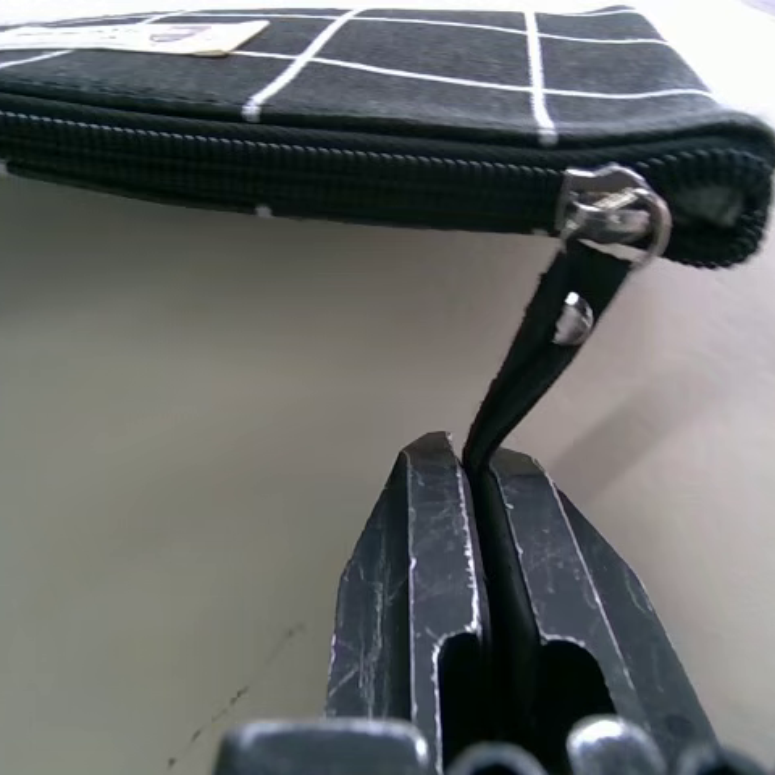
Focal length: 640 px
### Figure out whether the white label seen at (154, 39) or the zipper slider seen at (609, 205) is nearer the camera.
The zipper slider

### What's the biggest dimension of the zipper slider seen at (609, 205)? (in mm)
13 millimetres

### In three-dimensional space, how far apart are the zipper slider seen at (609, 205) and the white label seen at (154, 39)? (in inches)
3.7 inches

